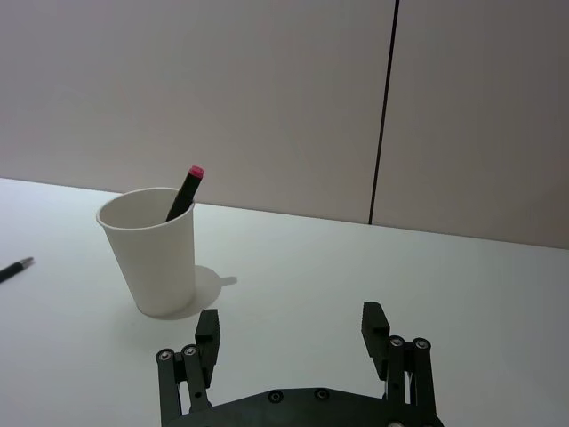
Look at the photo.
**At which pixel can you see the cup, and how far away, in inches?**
(160, 262), 12 inches

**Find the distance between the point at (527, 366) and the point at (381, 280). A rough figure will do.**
Looks like 6 inches.

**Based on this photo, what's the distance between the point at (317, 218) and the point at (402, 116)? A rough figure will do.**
About 7 inches, straight-line.

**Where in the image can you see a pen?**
(184, 196)

